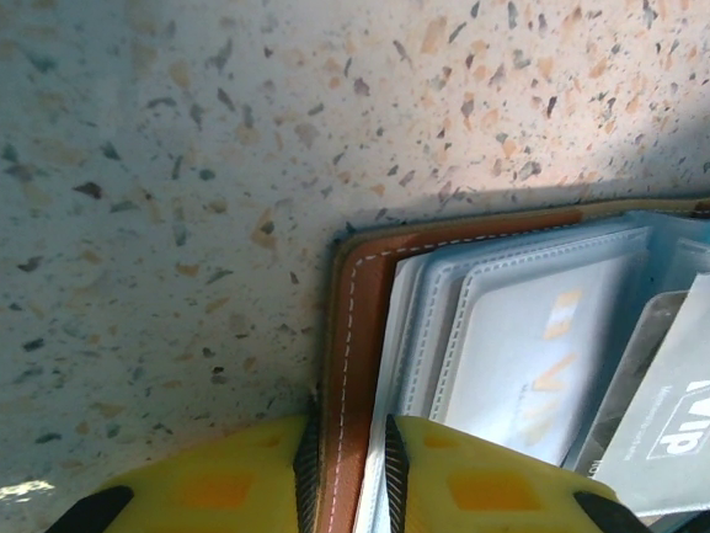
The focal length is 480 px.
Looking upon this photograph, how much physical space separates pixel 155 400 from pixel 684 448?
5.46 inches

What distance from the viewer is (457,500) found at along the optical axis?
6.1 centimetres

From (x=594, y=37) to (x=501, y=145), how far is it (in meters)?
0.025

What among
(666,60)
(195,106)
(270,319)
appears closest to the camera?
(195,106)

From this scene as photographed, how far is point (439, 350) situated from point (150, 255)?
0.165ft

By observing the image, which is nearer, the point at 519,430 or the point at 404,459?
the point at 404,459

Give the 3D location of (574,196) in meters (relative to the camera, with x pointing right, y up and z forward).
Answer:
(0.047, 0.015, 0.103)

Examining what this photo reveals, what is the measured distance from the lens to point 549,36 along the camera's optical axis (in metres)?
0.079

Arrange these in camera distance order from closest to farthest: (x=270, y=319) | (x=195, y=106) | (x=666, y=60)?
1. (x=195, y=106)
2. (x=270, y=319)
3. (x=666, y=60)

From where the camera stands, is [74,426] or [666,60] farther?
[666,60]

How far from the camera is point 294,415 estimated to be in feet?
0.285

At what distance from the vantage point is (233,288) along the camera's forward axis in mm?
70

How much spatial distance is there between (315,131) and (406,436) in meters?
0.050

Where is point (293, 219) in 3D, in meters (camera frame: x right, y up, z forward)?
(-0.009, 0.007, 0.070)

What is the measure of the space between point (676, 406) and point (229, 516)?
0.382ft

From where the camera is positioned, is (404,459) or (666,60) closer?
(404,459)

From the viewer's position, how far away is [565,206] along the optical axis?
3.95 inches

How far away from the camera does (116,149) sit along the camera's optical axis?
0.054 metres

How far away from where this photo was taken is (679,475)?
14.0 cm

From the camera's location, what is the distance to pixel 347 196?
7.3cm

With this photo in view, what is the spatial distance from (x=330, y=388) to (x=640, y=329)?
0.073 metres

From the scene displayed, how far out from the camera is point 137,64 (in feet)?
0.167

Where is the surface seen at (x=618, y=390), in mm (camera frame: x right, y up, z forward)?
(65, -31, 118)
